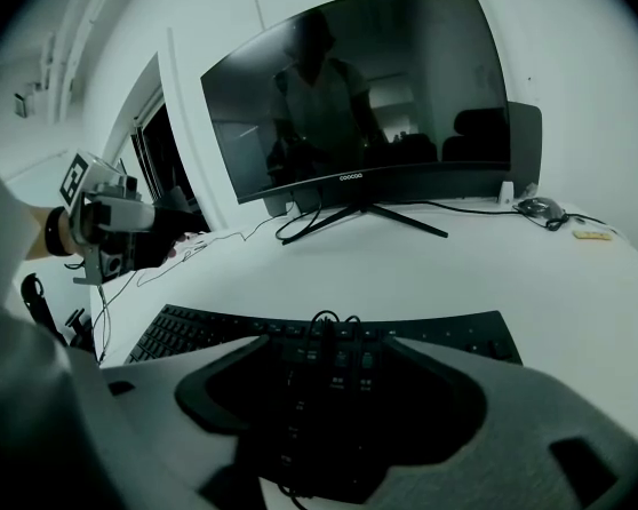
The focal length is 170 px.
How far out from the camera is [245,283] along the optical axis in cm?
30.1

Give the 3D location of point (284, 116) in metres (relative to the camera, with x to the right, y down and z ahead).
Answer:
(-0.072, -0.280, 0.289)

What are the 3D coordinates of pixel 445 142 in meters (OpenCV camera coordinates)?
(0.217, -0.195, 0.225)

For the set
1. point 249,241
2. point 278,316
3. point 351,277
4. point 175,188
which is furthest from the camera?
point 175,188

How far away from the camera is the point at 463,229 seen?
262 millimetres

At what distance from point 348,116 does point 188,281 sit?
506 mm

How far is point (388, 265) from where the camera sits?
241 millimetres

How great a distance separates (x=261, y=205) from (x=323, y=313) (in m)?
0.614

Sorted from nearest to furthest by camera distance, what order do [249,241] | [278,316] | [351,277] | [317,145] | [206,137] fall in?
[278,316], [351,277], [317,145], [249,241], [206,137]

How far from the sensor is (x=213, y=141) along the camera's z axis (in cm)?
58.2

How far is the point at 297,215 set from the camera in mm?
516

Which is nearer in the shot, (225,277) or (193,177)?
(225,277)

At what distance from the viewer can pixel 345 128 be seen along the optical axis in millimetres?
272

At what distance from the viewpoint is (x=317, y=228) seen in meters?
0.402

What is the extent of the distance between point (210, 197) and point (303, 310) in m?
0.797

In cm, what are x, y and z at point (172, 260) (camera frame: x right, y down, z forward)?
(-57.3, 2.1, 55.7)

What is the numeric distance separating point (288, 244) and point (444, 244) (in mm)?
314

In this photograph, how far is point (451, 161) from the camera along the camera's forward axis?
9.41 inches

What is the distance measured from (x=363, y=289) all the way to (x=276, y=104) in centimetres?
38.4

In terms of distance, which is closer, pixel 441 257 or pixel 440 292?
pixel 440 292

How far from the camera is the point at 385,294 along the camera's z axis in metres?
0.199

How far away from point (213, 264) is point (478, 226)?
23.88 inches

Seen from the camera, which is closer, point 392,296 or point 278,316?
point 392,296
